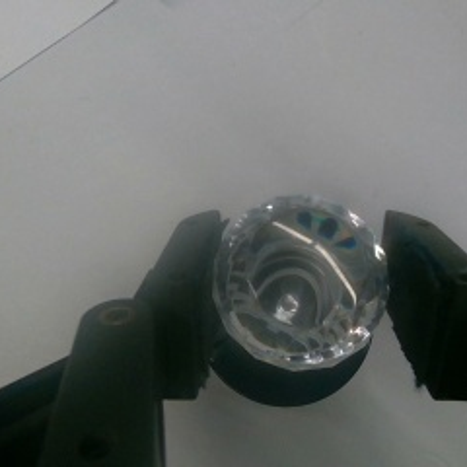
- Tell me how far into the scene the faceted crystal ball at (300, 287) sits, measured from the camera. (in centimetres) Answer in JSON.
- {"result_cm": 9.0}
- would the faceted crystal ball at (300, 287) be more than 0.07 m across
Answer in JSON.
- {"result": false}
